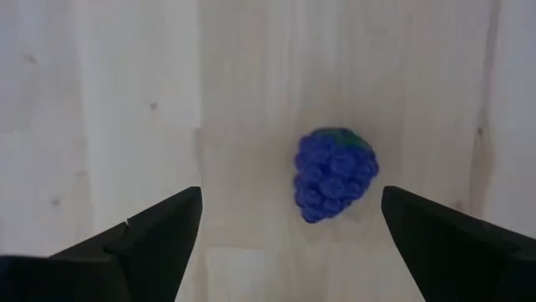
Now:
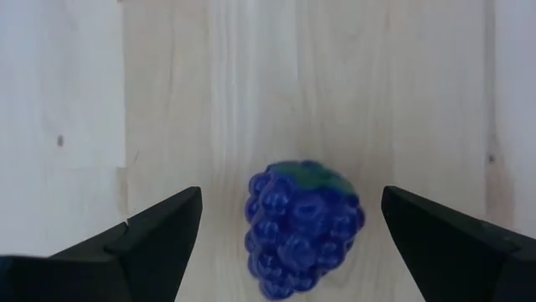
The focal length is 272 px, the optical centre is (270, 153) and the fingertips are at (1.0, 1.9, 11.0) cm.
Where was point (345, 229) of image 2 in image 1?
[365, 175]
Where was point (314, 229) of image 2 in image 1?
[344, 173]
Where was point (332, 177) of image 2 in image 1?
[357, 139]
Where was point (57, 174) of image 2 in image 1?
[150, 131]
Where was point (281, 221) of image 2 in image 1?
[322, 168]
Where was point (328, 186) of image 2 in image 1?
[354, 145]
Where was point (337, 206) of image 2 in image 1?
[359, 159]
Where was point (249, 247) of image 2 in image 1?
[296, 186]
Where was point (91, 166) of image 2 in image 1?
[175, 126]
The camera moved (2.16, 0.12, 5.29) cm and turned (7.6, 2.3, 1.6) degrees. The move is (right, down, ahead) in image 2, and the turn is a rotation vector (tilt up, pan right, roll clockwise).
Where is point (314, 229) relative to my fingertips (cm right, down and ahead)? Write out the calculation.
Same point in image 1: (344, 173)
Lens distortion: small
With the camera's turn undone = (344, 173) rotated by (-7.6, -2.3, -1.6) degrees = (335, 207)
Shift in y = 207 - 229 = -22 px
Pixels from centre = 207 - 153 = 54 px
Depth = (focal length × move down - pixels from centre × move ahead) / shift = (272 × 0.12 - 54 × 5.29) / (-22) = (32.64 - 285.66) / (-22) = -253.02 / (-22) = 11.5 cm
Right of the camera = (x - centre x) × depth / focal length = (314 - 270) × 11.5 / 272 = 1.9 cm
Down from the camera = (y - centre y) × depth / focal length = (229 - 153) × 11.5 / 272 = 3.2 cm
Offset = (right, down, depth) - fingertips = (1.9, 3.2, 11.5) - (1.0, 1.9, 11.0) = (0.9, 1.3, 0.5) cm
Between the fingers? maybe
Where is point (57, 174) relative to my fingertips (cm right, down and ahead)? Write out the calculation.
Same point in image 1: (150, 131)
Lens distortion: small
With the camera's turn undone = (150, 131) rotated by (-7.6, -2.3, -1.6) degrees = (137, 171)
Shift in x = 137 - 57 = 80 px
Pixels from centre = 137 - 270 = -133 px
Depth = (focal length × move right - pixels from centre × move ahead) / shift = (272 × 2.16 - (-133) × 5.29) / 80 = (587.52 - (-703.57)) / 80 = 1291.09 / 80 = 16.1 cm
Right of the camera ≈ -12.8 cm
Down from the camera ≈ 1.2 cm
Offset = (right, down, depth) - fingertips = (-12.8, 1.2, 16.1) - (1.0, 1.9, 11.0) = (-13.8, -0.7, 5.1) cm
Between the fingers? no
